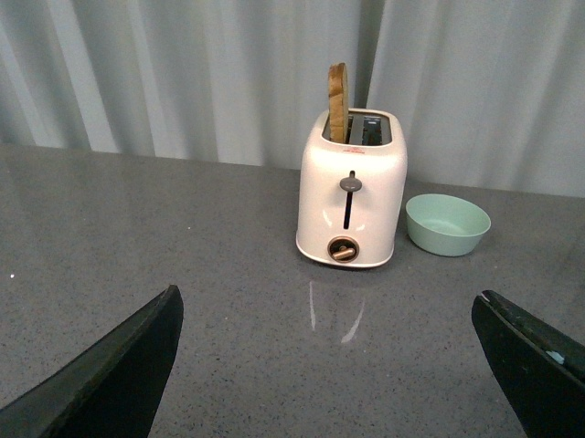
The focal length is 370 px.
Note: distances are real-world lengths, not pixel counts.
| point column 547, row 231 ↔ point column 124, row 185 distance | 75.3 cm |
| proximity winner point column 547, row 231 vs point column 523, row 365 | Point column 523, row 365 |
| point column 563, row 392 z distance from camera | 7.2 cm |
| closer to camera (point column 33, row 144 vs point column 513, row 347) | Point column 513, row 347 |
